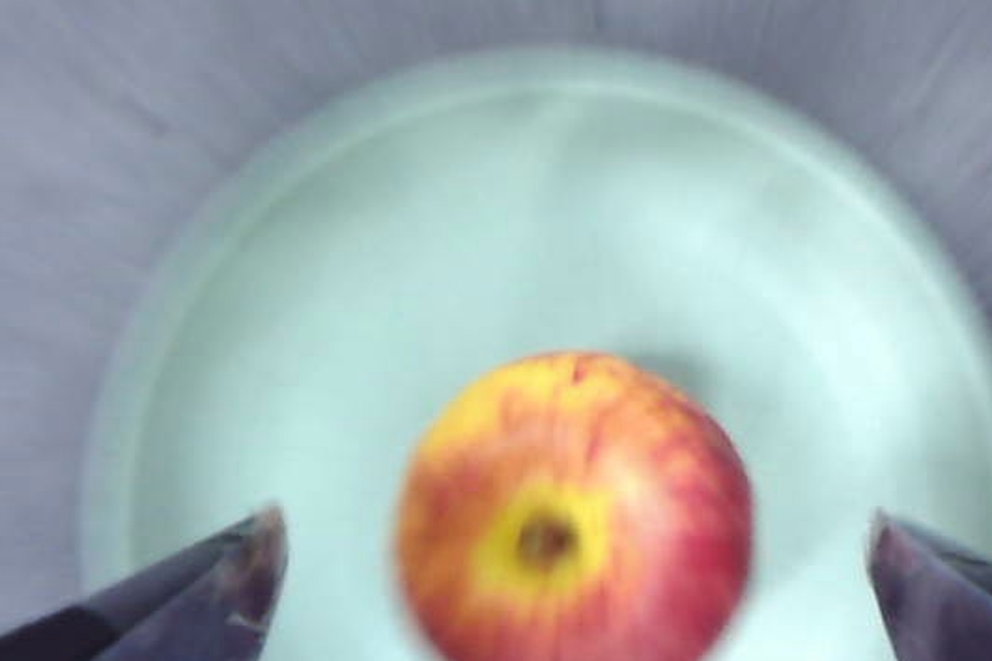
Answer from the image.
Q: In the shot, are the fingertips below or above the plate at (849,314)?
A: In the shot, the fingertips are below the plate at (849,314).
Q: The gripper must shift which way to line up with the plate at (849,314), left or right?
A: To center on the plate at (849,314), the arm must translate right.
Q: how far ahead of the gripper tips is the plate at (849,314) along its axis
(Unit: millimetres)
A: The plate at (849,314) lies ahead of the gripper tips, along the gripper axis, by 70mm.
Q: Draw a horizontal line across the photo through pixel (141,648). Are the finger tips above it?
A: Yes.
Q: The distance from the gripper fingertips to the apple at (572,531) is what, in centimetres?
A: Measured at the fingertips, my distance to the apple at (572,531) is 0.3cm.
